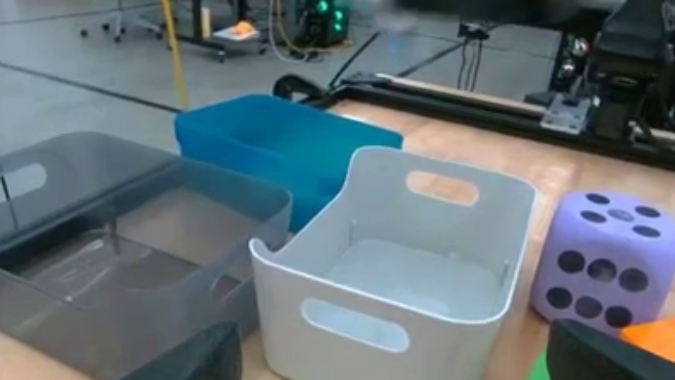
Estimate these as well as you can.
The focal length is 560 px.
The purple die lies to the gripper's right.
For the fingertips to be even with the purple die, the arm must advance 23 cm.
